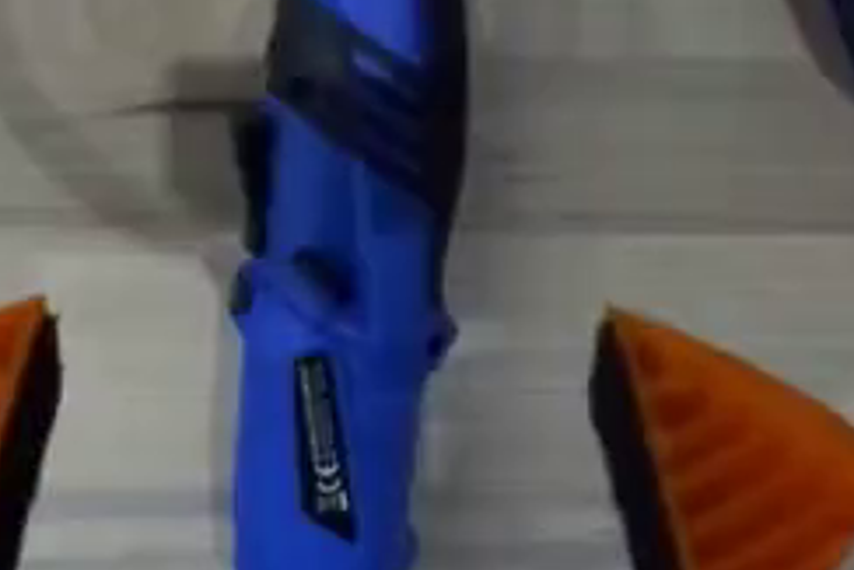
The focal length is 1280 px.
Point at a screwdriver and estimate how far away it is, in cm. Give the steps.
Location: (344, 386)
Opposite edges: (233, 279), (442, 295)
Size in the image = sqrt((442 - 233)^2 + (295 - 279)^2) = 210 px
Physical size ≈ 5.1 cm
Depth = focal length * physical size / size in the image = 1280 * 5.1 / 210 = 31.1 cm
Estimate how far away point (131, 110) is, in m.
0.328
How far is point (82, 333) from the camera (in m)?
0.351
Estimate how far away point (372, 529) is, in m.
0.324
